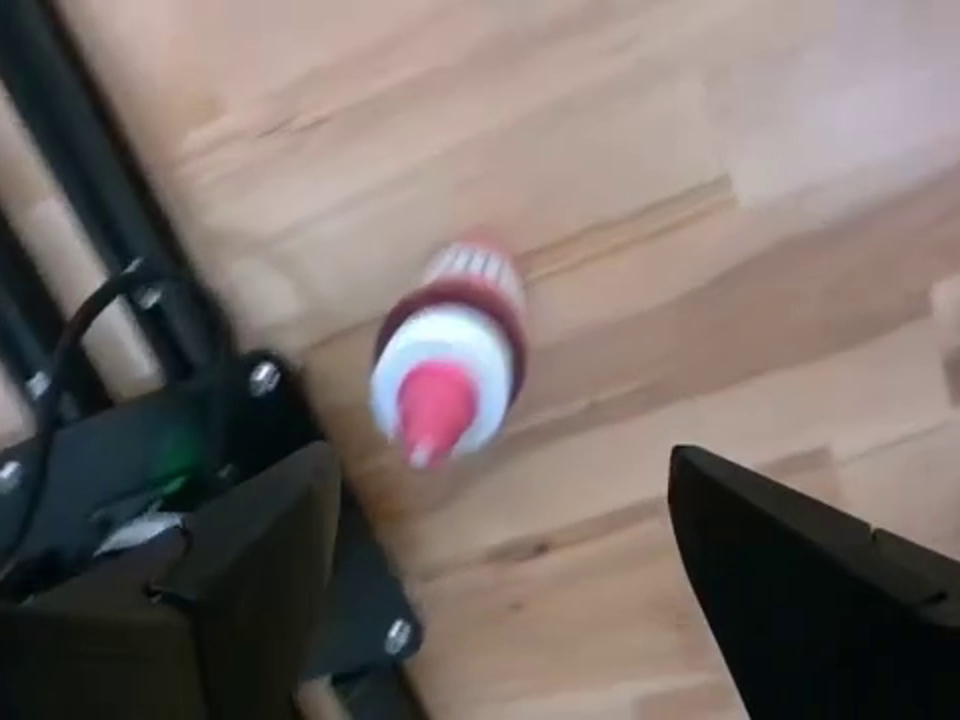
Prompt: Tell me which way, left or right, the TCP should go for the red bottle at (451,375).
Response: left

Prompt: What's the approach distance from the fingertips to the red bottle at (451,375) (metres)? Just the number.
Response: 0.018

